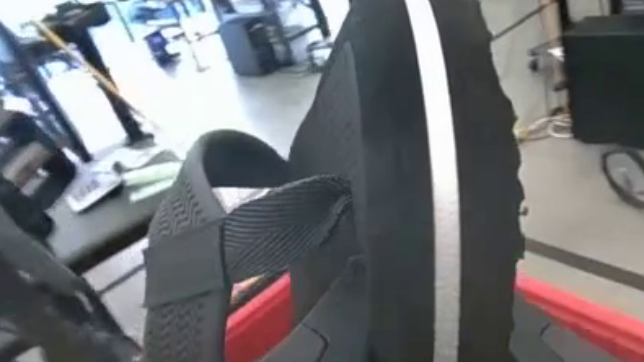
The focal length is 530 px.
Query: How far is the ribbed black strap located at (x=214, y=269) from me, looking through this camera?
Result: The camera is 11.9 centimetres from the ribbed black strap located at (x=214, y=269).
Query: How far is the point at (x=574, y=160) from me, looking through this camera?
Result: The camera is 232.8 centimetres from the point at (x=574, y=160).
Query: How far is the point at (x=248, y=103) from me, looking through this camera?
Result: The camera is 477.1 centimetres from the point at (x=248, y=103).
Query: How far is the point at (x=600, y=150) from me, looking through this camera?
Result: The camera is 231.3 centimetres from the point at (x=600, y=150).
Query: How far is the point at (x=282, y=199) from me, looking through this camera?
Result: The camera is 12.1 centimetres from the point at (x=282, y=199).
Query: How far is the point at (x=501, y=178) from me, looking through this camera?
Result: The camera is 6.7 centimetres from the point at (x=501, y=178).
